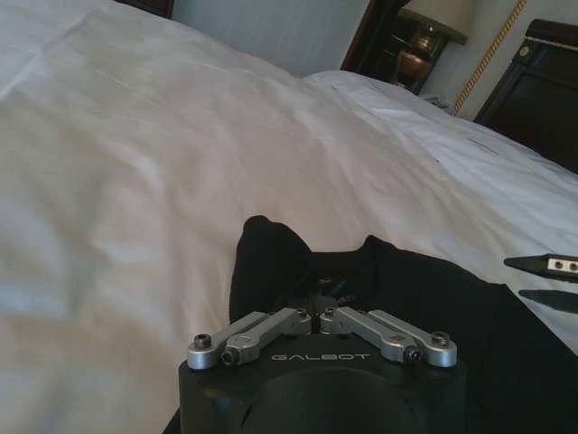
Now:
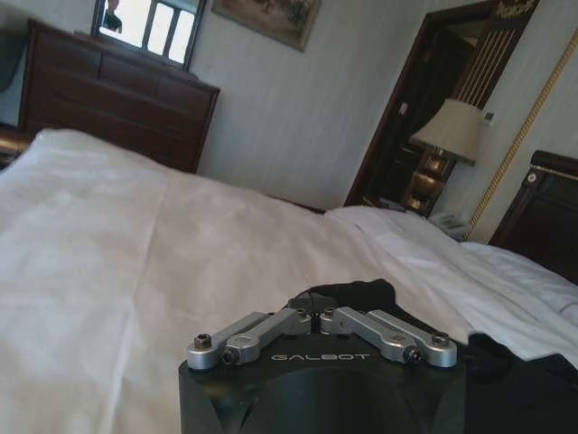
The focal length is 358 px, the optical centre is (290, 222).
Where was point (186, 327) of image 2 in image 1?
[108, 82]
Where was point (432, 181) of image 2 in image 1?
[419, 61]
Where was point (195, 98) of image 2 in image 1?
out of view
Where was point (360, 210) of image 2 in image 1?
[337, 72]
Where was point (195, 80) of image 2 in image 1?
out of view
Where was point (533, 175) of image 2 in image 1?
[525, 48]
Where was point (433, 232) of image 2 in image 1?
[412, 97]
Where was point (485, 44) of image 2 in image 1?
out of view
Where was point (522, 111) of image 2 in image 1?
out of view
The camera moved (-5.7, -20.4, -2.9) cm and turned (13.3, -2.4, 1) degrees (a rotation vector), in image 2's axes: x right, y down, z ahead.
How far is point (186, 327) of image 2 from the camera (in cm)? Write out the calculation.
In image 1: (108, 82)
Lens distortion: small
Without the rotation = (108, 82) rotated by (-13.3, 2.4, -1) degrees = (135, 176)
Shift in y = 176 - 327 = -151 px
Pixels from centre = 176 - 222 = -46 px
Depth = (focal length × move down - pixels from centre × move ahead) / shift = (358 × (-20.4) - (-46) × (-2.9)) / (-151) = (-7303.2 - 133.4) / (-151) = -7436.6 / (-151) = 49.2 cm
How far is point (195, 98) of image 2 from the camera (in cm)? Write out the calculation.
In image 1: out of view, so can't triangulate
Depth by eye ≈ 247.9 cm
